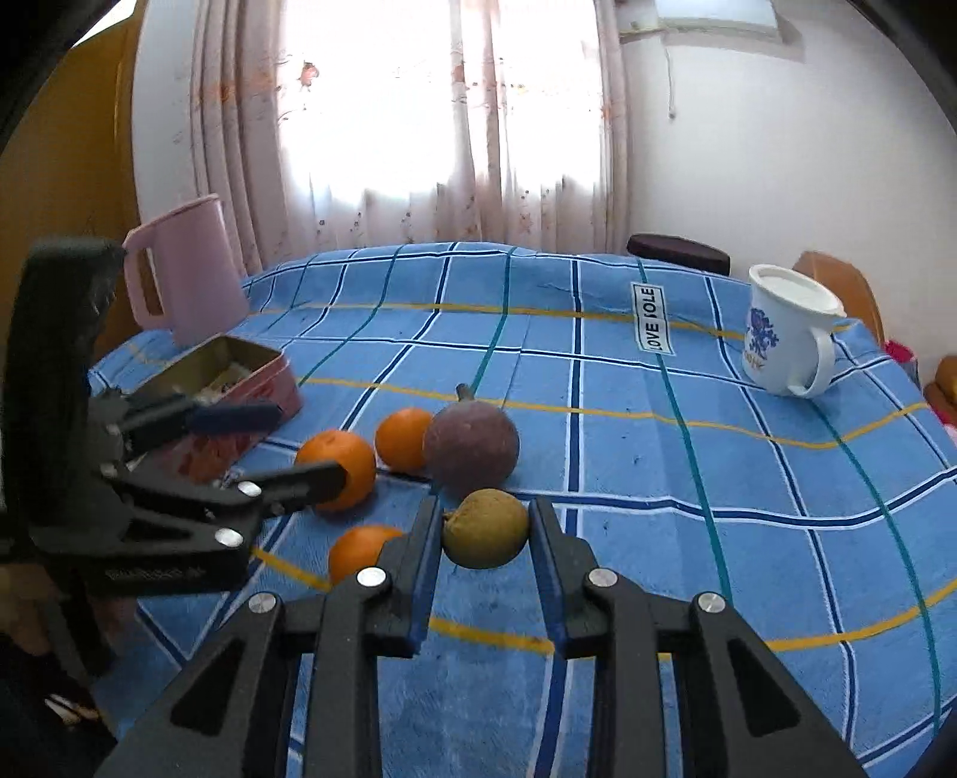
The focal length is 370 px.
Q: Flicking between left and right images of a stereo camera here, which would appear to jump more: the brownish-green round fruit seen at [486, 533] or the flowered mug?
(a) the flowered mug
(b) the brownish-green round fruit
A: (b)
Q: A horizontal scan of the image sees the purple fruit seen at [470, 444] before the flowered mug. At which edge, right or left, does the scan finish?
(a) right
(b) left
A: (a)
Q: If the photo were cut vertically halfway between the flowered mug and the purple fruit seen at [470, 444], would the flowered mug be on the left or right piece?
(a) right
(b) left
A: (a)
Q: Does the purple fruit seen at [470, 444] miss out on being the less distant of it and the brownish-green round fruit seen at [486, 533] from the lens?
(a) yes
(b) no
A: (a)
